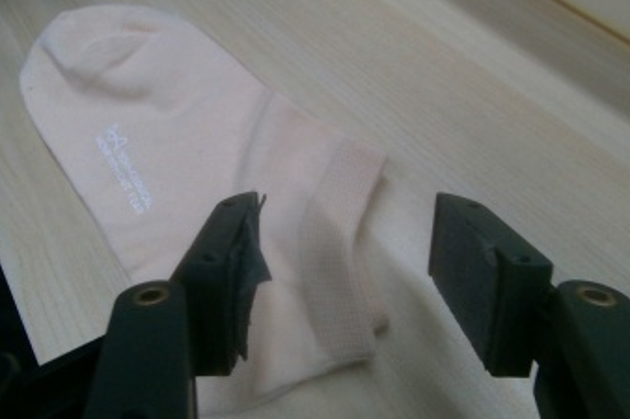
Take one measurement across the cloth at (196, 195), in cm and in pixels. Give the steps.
Actual size ≈ 9.1 cm
Opposite edges: (112, 245), (323, 123)
Apparent size = sqrt((323 - 112)^2 + (245 - 123)^2) = 244 px
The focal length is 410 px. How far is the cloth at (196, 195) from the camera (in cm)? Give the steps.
Distance = focal length * actual size / apparent size = 410 * 9.1 / 244 = 15.3 cm
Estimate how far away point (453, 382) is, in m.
0.11
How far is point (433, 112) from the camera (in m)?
0.15
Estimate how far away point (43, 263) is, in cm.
14.7
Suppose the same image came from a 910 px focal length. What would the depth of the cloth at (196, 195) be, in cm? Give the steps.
Distance = focal length * actual size / apparent size = 910 * 9.1 / 244 = 33.9 cm
